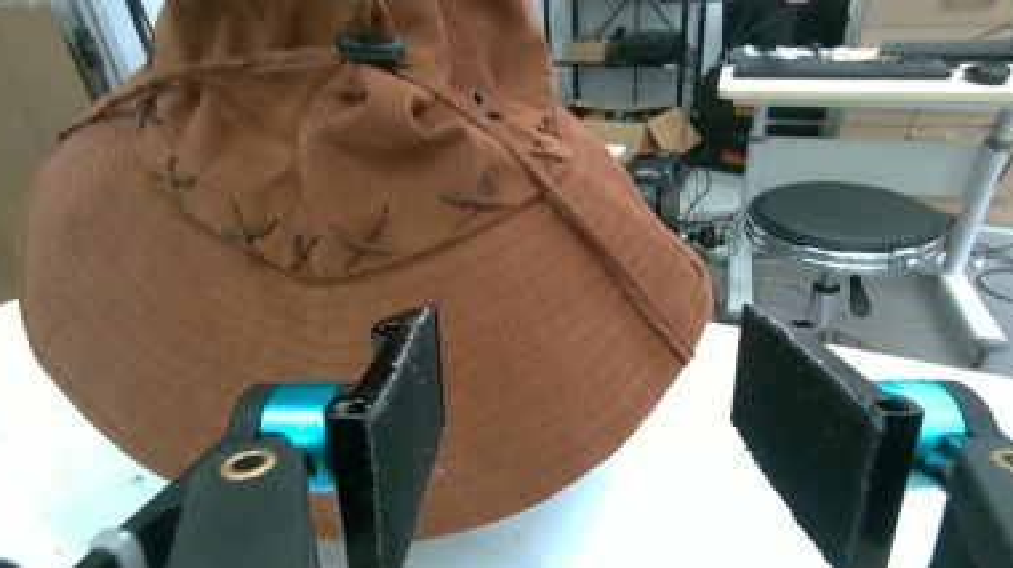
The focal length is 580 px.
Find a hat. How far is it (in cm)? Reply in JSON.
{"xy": [363, 228], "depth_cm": 20.5}
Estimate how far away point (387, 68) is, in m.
0.202
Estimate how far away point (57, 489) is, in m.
0.332
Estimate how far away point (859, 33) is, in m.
2.015
